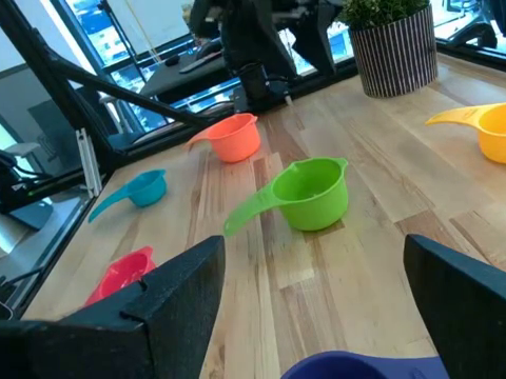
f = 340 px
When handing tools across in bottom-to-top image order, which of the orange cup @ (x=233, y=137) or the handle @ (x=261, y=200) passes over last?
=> The orange cup
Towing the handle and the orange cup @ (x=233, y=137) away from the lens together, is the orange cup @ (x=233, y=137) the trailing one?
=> No
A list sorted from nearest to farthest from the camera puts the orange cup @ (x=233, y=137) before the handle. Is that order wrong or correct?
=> Wrong
